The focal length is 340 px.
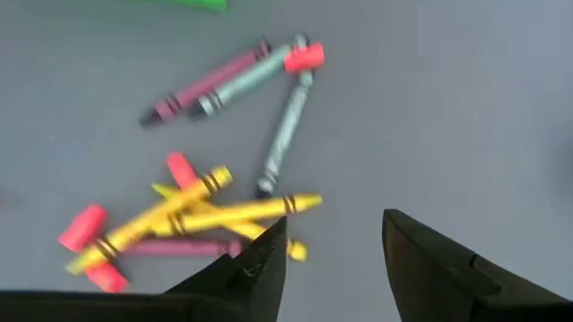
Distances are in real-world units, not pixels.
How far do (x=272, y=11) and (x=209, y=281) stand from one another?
20.8 cm

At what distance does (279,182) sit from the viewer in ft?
0.669

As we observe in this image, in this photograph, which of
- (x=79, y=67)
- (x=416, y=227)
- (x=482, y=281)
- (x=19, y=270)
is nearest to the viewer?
(x=482, y=281)

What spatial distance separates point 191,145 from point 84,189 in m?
0.063

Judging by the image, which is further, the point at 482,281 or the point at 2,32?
the point at 2,32

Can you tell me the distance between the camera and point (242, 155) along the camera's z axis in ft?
0.674

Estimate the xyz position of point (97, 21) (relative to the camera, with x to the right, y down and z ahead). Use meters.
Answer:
(-0.118, -0.087, 0.217)

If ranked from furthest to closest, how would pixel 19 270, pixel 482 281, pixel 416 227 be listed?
1. pixel 19 270
2. pixel 416 227
3. pixel 482 281

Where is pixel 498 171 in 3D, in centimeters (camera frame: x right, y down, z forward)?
(13.8, 0.7, 21.9)

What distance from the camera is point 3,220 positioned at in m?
0.186

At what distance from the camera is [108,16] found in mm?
219

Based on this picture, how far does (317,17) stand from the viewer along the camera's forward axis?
0.232 meters

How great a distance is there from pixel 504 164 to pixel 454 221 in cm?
5.4

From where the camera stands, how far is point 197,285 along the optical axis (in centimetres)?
6.1

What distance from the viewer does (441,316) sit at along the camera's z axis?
0.067 metres

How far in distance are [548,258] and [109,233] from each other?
0.263 metres

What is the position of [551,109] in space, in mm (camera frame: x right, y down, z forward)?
(186, -36, 234)

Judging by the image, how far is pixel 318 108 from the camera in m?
0.217

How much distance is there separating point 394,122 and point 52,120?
0.205 metres

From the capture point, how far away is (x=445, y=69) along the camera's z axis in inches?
9.16

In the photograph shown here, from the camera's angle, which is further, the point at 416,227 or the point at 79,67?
the point at 79,67

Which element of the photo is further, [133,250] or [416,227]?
[133,250]

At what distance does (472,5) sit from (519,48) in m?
0.046
